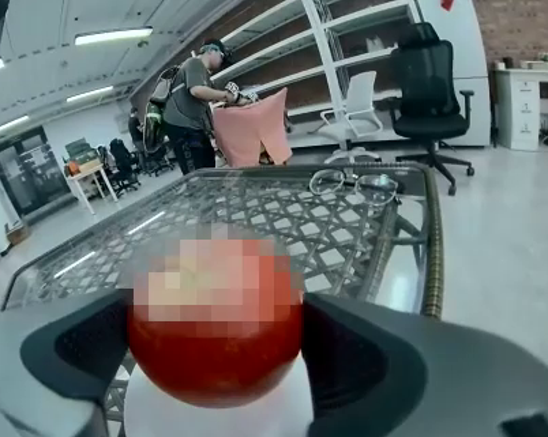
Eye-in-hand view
(1) how far between point (393,94) and point (266,36)
[centimeters] Round it. Spell it out.
Solution: One hundred seventy-nine centimetres.
(2) Tell me the distance from the viewpoint to point (393,94). [centimeters] Round it. Spell it out.
Solution: One hundred sixty-seven centimetres.
(3) So how far away from us is point (266,36) in this picture in centimeters? Round it. Spell it out.
Solution: Two hundred twelve centimetres.
